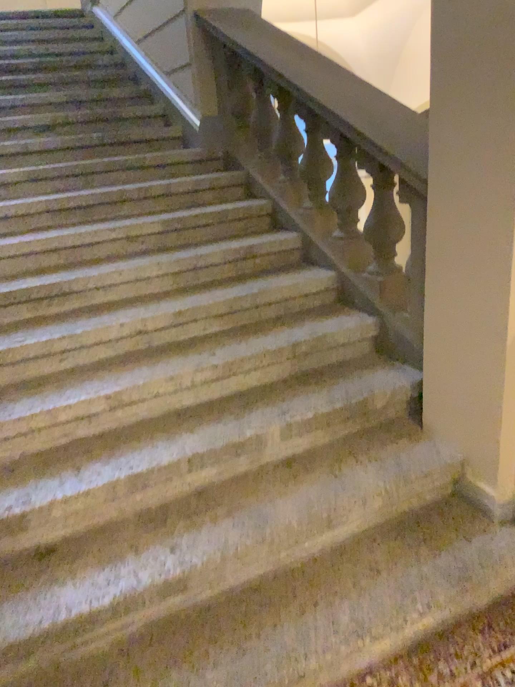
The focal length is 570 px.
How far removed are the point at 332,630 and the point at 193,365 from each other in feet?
3.57

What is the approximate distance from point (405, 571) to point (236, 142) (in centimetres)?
274

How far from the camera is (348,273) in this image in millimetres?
2746

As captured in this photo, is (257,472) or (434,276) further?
(257,472)

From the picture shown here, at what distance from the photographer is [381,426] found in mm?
2283

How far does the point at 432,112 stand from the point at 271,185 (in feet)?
5.18

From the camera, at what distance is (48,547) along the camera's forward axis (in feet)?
5.89

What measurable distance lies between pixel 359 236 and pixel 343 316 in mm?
393

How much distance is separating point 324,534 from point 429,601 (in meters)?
0.35

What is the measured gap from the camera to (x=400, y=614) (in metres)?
1.62

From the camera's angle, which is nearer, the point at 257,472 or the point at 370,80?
the point at 257,472

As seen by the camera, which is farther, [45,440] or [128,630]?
[45,440]

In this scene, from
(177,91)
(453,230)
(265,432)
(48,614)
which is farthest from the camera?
(177,91)

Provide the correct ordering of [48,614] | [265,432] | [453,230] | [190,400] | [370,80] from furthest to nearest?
[370,80], [190,400], [265,432], [453,230], [48,614]

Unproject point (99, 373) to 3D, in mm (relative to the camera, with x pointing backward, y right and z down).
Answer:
(-2303, -633, 149)

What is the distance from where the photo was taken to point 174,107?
12.7 ft

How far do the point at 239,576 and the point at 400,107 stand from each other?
2003 millimetres

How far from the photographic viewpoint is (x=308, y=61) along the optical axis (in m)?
2.91

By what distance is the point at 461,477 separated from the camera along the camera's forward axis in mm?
2014

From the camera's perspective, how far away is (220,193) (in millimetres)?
3408

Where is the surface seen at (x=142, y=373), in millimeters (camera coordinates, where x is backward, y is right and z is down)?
(-2236, -447, 145)

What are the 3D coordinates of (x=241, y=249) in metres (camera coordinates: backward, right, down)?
(-3.03, -0.08, -0.46)

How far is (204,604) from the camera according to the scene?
1.69m
